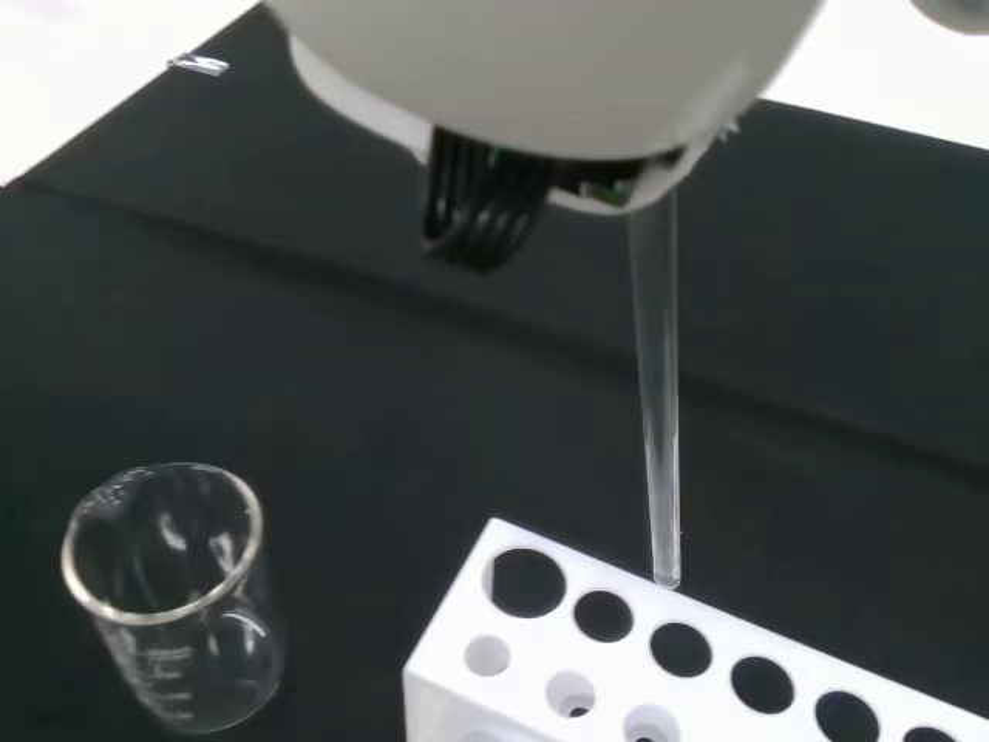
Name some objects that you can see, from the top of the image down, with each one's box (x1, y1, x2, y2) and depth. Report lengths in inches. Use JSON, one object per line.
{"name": "clear glass beaker", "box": [62, 464, 284, 733], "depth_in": 14.8}
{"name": "white test tube rack", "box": [403, 519, 989, 742], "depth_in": 12.8}

